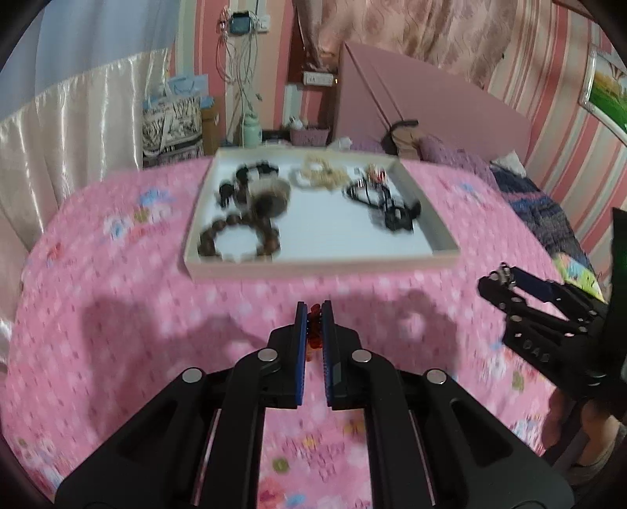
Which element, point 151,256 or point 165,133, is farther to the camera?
point 165,133

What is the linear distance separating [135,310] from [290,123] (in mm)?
1106

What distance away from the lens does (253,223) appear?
0.288 m

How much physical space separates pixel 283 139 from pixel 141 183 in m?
0.943

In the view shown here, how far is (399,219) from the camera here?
31.6 centimetres

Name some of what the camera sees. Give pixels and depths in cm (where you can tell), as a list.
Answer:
- shallow white tray (443, 229): 30.8 cm
- brown bead bracelet (239, 239)
- black cord necklace (388, 203)
- red-corded orange pendant (313, 329): 12.0 cm
- green bottle (250, 131): 101.8 cm
- pink patterned bedspread (117, 313): 18.7 cm

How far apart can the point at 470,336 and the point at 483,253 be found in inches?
6.32

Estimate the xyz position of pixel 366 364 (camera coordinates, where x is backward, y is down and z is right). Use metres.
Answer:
(-0.069, 0.036, 0.017)

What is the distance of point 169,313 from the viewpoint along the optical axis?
20.5cm

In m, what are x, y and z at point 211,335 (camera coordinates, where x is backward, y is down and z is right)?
(-0.202, 0.079, -0.095)

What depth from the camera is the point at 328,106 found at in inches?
42.75

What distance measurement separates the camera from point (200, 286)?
0.234 m

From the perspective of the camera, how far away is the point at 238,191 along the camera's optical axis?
0.322 metres

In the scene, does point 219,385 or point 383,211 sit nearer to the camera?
point 219,385

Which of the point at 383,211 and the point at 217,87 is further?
the point at 217,87

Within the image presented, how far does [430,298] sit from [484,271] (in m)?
0.128

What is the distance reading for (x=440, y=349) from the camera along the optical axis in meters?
0.218

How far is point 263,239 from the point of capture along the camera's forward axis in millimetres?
281
